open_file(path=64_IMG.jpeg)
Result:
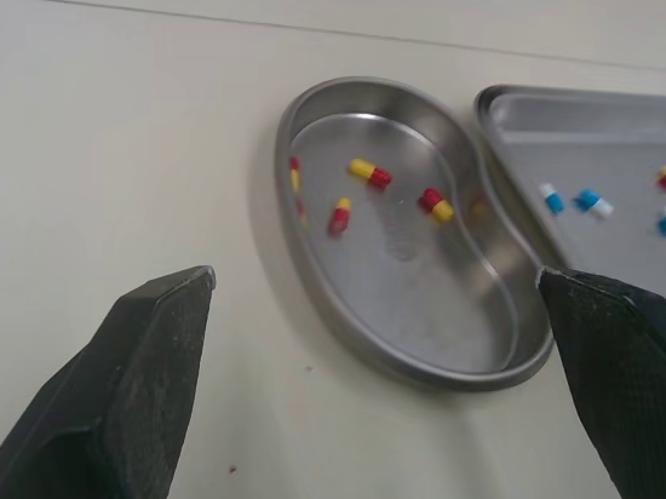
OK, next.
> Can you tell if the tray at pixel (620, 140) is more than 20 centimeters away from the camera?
Yes.
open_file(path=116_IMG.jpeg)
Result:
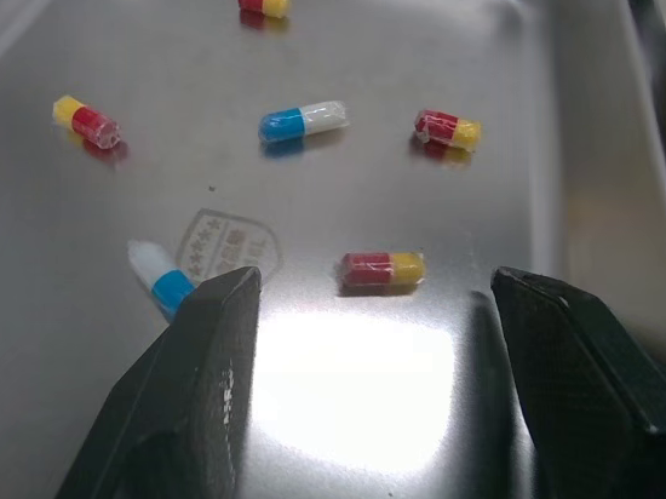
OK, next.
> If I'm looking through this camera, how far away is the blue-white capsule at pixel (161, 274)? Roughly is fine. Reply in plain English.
The blue-white capsule at pixel (161, 274) has a depth from the camera of 10 centimeters.
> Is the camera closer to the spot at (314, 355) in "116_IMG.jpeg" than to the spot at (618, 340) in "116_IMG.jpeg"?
No.
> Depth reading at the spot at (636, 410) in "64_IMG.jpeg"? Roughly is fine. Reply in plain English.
As far as I can tell, the spot at (636, 410) in "64_IMG.jpeg" is 7 centimeters from the camera.
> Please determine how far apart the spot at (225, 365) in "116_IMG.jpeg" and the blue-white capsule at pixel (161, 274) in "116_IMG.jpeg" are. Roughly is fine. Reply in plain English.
The direct distance between the spot at (225, 365) in "116_IMG.jpeg" and the blue-white capsule at pixel (161, 274) in "116_IMG.jpeg" works out to 3 centimeters.
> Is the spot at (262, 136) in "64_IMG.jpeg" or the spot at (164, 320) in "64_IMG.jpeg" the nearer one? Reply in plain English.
Looking at the spot at (262, 136) in "64_IMG.jpeg" and the spot at (164, 320) in "64_IMG.jpeg", the camera sits closer to the spot at (164, 320) in "64_IMG.jpeg".
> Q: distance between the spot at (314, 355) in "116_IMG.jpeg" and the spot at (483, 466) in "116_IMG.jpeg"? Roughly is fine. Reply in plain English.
The distance from the spot at (314, 355) in "116_IMG.jpeg" to the spot at (483, 466) in "116_IMG.jpeg" is 4 centimeters.
